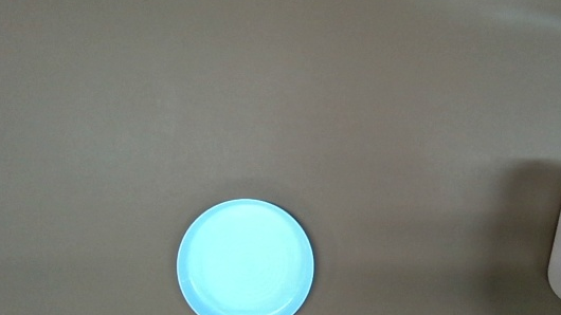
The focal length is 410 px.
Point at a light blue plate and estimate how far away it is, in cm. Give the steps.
Location: (243, 256)
Opposite edges: (197, 218), (293, 314)
Size in the image = sqrt((293 - 197)^2 + (314 - 218)^2) = 136 px
Physical size ≈ 18.6 cm
Depth = focal length * physical size / size in the image = 410 * 18.6 / 136 = 56.1 cm
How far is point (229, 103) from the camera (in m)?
0.572
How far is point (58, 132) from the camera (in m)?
0.562
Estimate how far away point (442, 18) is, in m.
0.583
